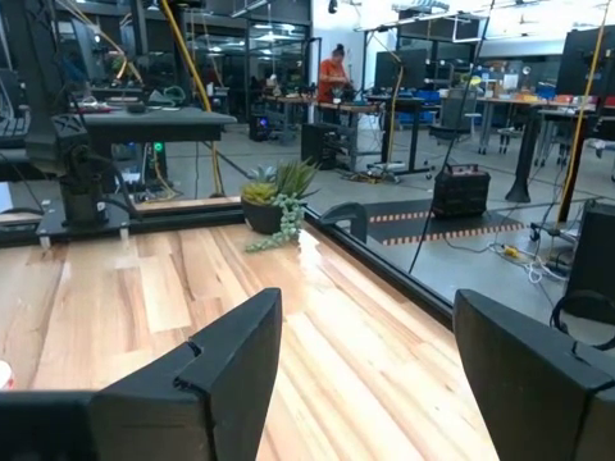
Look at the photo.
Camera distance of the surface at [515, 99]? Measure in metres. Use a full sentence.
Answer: The image puts the surface at [515, 99] at a depth of 3.82 meters.
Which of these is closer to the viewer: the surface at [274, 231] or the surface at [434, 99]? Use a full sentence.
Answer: Between the surface at [274, 231] and the surface at [434, 99], the one closer to the camera is the surface at [274, 231].
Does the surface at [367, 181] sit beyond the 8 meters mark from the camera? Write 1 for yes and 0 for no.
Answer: 0
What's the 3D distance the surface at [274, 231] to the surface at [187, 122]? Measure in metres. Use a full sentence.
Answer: The surface at [187, 122] lies at a distance from the surface at [274, 231] of about 0.59 meters.
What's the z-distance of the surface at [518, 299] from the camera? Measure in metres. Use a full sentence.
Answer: The distance from the camera to the surface at [518, 299] is 2.12 meters.
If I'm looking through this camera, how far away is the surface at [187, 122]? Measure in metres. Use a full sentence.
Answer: The surface at [187, 122] sits 1.13 meters from the camera.
